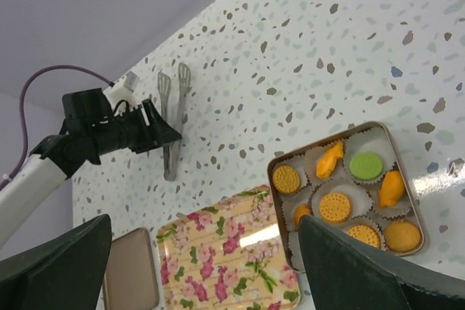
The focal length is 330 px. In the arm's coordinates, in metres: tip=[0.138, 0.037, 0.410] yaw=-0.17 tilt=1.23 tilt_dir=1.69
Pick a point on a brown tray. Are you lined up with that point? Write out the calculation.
Brown tray: at (370, 125)
Spot straight below the gripper: (387, 253)
Offset right in the image ≈ 0.008 m, after correcting for the viewing angle (in raw pixels, the point is left of the landing spot)
Offset up in the image ≈ 0.179 m
Image right, in the arm's axes = (cos(yaw), sin(yaw)) = (cos(-0.17), sin(-0.17)) = (0.986, -0.169)
Image up, in the arm's axes = (-sin(yaw), cos(yaw)) = (0.169, 0.986)
Move = offset right × image right + offset up × image up = 0.008 × (0.986, -0.169) + 0.179 × (0.169, 0.986) = (0.038, 0.175) m
Target = tip + move = (0.138, 0.037) + (0.038, 0.175) = (0.176, 0.212) m
Distance to move = √(0.038² + 0.175²) = 0.179 m
Lined up (within 0.02 m)? 0.179 ≥ 0.02, so no
